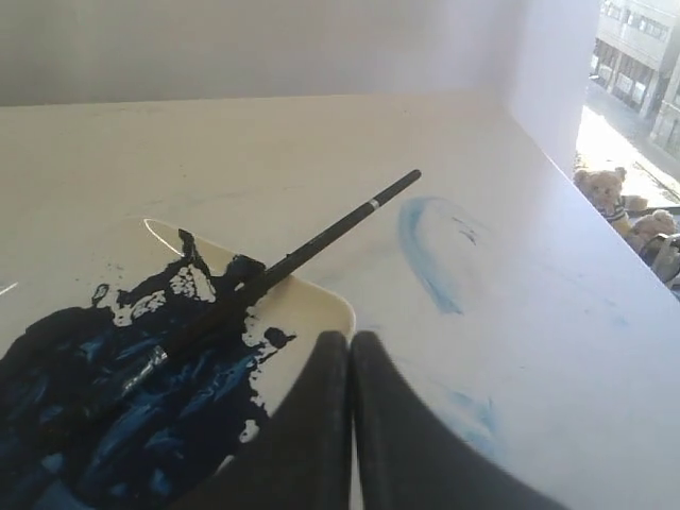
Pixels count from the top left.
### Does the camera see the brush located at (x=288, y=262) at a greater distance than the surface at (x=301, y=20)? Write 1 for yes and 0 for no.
0

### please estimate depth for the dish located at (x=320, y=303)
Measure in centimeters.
34.1

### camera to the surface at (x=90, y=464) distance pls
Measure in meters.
0.270

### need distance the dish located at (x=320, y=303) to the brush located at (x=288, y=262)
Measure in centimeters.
4.1

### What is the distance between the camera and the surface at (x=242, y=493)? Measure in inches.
2.5

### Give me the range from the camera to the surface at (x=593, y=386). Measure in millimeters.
309

